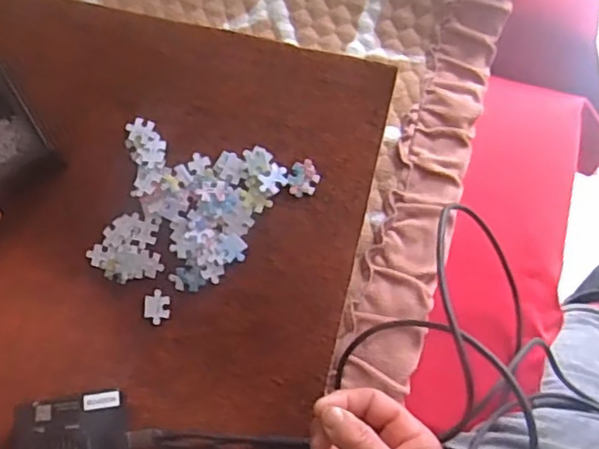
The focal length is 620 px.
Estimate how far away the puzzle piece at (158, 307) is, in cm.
52.1
